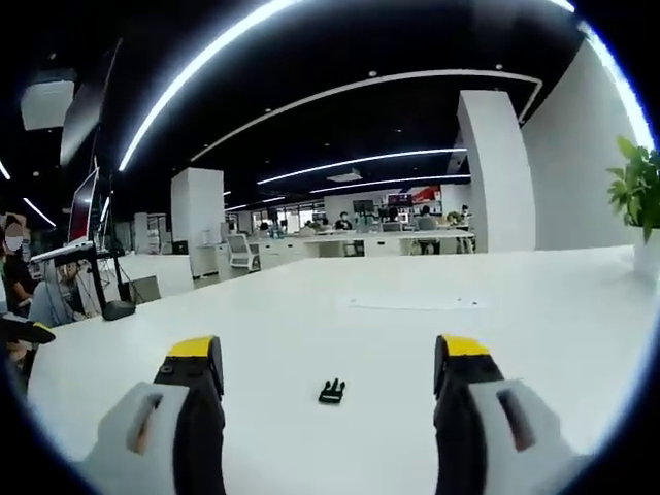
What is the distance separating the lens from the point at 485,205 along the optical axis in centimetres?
201.3

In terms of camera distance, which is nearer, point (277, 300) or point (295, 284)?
point (277, 300)

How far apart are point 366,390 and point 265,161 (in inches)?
207.48

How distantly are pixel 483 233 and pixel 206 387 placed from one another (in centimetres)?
286.0

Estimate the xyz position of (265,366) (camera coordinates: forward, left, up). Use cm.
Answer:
(21.3, 7.2, -13.6)

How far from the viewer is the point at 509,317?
231mm

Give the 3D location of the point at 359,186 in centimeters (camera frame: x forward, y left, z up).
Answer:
(481.0, -68.2, 138.5)

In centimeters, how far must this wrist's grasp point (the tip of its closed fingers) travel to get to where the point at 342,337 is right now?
16.2

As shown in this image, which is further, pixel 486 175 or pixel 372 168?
pixel 372 168

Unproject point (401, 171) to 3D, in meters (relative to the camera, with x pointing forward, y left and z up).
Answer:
(4.615, -1.659, 1.729)

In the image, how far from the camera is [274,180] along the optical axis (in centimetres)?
484.8

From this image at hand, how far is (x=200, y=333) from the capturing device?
0.288 metres

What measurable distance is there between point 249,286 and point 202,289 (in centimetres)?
15.2

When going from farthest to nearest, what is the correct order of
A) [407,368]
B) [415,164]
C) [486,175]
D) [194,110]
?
[415,164] → [194,110] → [486,175] → [407,368]

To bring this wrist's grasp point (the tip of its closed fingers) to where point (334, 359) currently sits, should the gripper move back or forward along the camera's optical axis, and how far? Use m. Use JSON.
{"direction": "forward", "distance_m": 0.098}

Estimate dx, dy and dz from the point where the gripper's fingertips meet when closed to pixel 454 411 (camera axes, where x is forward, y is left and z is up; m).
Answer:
(-0.076, -0.034, -0.004)

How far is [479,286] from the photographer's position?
0.393 meters

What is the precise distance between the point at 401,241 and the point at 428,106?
218.3 centimetres

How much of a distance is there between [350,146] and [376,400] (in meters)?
4.687

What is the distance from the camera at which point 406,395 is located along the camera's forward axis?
0.490 ft

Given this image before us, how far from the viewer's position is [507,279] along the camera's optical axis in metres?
0.388

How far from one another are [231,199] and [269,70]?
12.528ft

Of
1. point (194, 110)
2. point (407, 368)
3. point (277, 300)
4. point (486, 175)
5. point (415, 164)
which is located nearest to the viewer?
point (407, 368)

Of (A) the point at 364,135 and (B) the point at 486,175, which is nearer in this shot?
(B) the point at 486,175

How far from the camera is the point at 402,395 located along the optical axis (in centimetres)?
15.1

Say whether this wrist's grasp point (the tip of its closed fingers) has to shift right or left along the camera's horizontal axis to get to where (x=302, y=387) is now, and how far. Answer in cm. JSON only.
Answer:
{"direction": "left", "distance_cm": 3.7}

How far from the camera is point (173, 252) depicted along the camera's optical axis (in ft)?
13.226
